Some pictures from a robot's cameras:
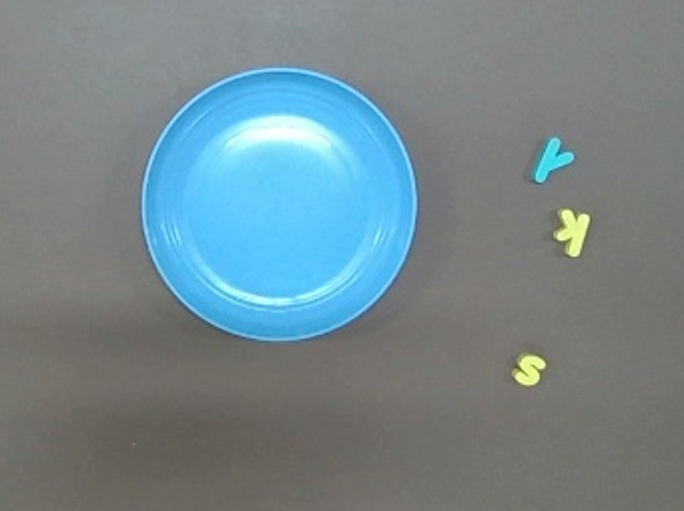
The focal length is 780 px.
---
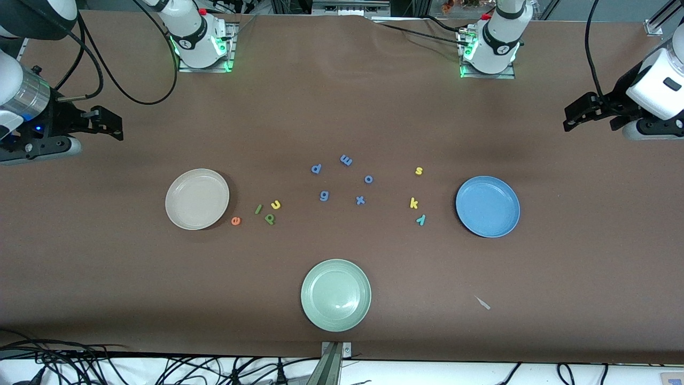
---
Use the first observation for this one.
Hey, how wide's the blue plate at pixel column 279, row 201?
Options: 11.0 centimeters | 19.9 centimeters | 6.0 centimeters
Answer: 19.9 centimeters
